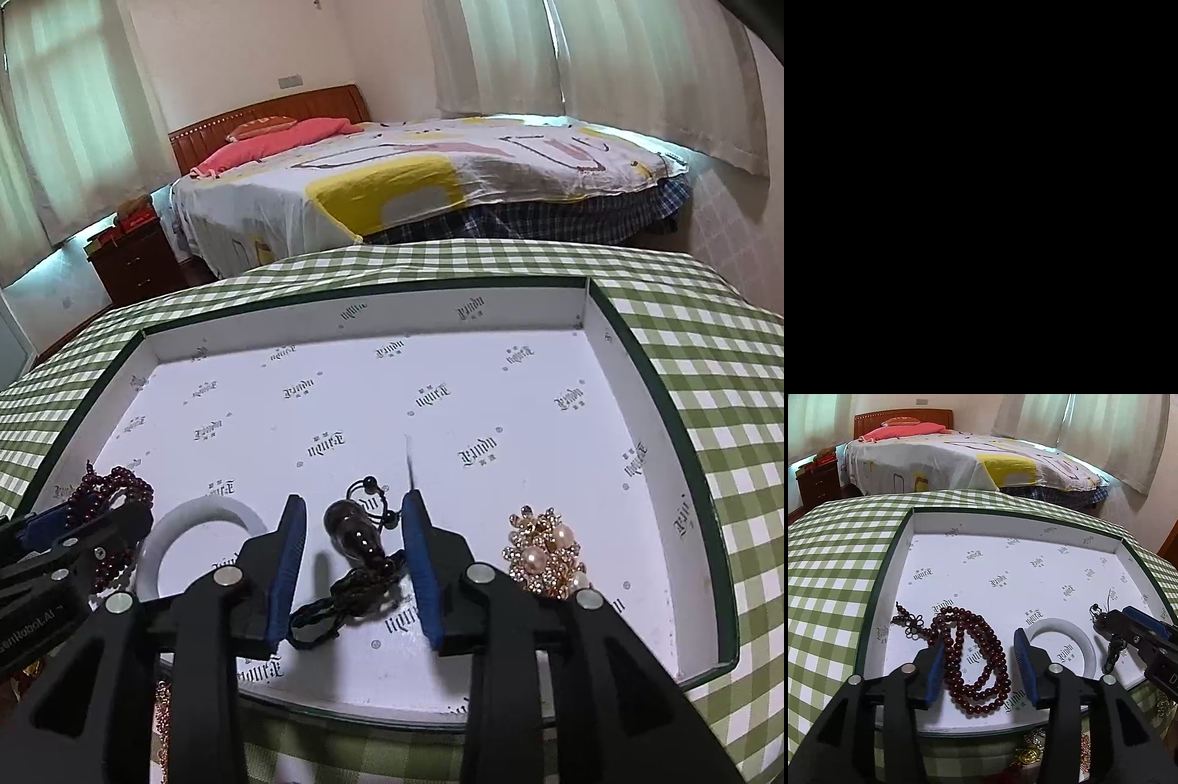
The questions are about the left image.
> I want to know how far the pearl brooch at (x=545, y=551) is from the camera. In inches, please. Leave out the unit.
4.4
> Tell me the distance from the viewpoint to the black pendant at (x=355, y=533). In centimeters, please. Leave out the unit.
12.5
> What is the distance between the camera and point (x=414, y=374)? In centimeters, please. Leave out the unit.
20.7
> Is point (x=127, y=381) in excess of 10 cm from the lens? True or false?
True
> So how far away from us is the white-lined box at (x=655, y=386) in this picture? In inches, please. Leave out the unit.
5.2
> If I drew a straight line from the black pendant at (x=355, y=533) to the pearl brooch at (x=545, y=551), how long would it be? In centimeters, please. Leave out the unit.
6.9
